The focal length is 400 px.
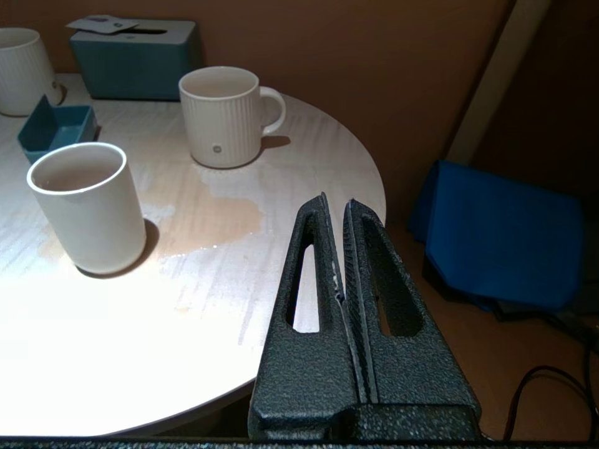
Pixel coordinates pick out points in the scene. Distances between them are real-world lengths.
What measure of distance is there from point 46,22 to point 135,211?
0.523 metres

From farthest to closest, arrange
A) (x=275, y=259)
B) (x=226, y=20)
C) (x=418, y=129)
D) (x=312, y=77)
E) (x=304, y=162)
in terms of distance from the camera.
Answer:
(x=418, y=129), (x=312, y=77), (x=226, y=20), (x=304, y=162), (x=275, y=259)

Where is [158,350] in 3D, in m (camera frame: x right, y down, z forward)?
(-0.114, 0.101, 0.322)

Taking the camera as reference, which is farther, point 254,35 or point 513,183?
point 513,183

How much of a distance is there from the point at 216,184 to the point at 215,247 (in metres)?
0.110

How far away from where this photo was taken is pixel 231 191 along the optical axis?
481 millimetres

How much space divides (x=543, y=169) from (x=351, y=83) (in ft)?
1.395

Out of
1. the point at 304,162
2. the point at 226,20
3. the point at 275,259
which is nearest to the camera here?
the point at 275,259

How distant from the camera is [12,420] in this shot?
0.279m

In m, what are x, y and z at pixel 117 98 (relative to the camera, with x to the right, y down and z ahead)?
(-0.295, -0.203, 0.649)

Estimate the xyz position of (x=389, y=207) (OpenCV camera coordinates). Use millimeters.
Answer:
(220, -43, 983)

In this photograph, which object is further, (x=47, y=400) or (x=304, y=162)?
(x=304, y=162)

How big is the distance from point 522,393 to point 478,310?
156 millimetres

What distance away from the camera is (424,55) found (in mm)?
716

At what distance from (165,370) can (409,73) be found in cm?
66.1

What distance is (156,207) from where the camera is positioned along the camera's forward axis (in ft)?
1.493

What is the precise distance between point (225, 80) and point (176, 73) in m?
0.139

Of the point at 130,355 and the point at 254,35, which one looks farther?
the point at 254,35

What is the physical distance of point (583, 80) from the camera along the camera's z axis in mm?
663

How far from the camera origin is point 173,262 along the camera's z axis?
15.42 inches

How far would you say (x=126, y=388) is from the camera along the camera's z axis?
29.8 cm

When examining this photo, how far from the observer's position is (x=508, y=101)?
0.732 meters

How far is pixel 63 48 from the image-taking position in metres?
0.698
